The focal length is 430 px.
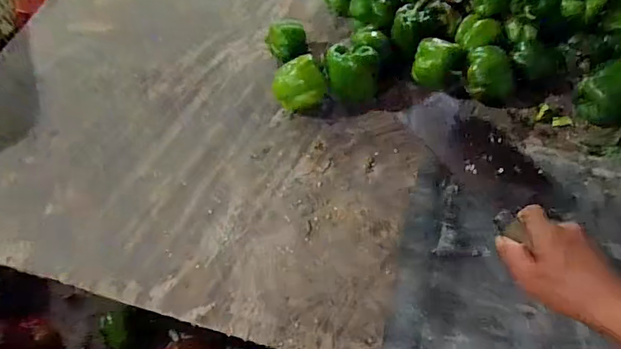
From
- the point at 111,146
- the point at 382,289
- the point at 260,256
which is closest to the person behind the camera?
the point at 382,289

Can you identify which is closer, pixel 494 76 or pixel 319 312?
pixel 319 312

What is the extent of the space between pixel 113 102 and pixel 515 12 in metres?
0.591

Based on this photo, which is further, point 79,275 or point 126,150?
point 126,150

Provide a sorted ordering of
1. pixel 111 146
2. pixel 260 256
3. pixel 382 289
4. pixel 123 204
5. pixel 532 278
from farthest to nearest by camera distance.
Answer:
pixel 111 146
pixel 123 204
pixel 260 256
pixel 382 289
pixel 532 278

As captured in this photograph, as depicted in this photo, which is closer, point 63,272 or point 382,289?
point 382,289

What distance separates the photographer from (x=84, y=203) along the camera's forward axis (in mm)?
600

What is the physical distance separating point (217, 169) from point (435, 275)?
0.314 meters

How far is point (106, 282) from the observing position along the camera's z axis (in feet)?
1.731

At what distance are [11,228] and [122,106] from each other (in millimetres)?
221

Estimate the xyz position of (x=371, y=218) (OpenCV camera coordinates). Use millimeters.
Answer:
(75, 54, 513)

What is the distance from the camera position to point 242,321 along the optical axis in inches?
18.65

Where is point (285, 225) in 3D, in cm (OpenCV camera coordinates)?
(-2.8, 6.2, 52.8)

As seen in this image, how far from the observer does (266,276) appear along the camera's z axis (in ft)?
1.633

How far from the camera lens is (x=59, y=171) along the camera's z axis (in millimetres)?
642

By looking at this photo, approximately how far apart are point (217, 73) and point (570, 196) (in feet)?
1.703

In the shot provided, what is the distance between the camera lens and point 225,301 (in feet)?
1.605

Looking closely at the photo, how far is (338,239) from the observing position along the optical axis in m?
0.504

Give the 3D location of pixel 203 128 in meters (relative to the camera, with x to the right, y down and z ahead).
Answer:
(-0.145, -0.062, 0.631)

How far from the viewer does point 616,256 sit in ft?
1.373

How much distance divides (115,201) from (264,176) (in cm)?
19.4

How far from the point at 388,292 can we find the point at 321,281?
7.6cm

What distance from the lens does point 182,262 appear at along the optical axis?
527 mm
